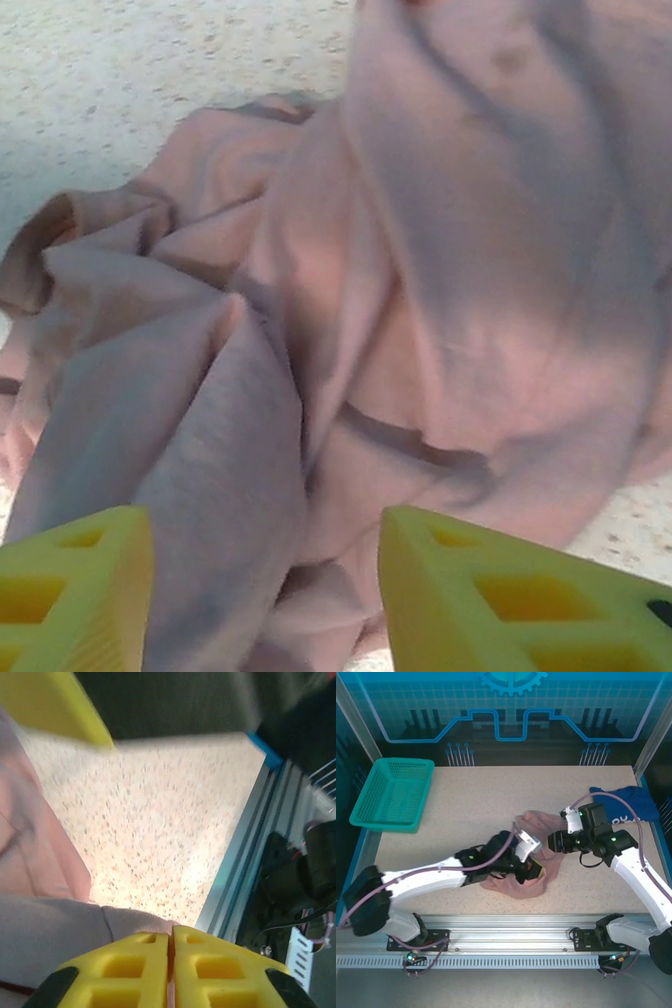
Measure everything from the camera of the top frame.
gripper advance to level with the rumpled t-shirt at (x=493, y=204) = 15.4 cm
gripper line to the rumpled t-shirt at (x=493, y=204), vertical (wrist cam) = 0.4 cm up
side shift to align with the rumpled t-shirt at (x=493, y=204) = 8.5 cm to the right
